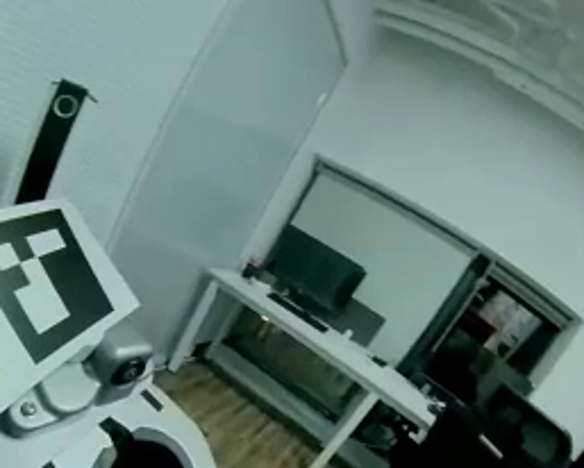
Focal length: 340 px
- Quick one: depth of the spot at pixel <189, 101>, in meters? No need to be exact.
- Around 1.36 m
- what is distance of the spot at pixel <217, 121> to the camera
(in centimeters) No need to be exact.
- Around 157 cm
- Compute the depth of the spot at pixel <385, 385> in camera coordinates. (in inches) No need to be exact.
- Around 70 in
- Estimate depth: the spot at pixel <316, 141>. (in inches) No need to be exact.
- Around 103 in
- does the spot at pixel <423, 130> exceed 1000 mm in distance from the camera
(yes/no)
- Yes
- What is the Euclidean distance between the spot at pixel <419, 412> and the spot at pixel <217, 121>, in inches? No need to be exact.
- Around 69 in
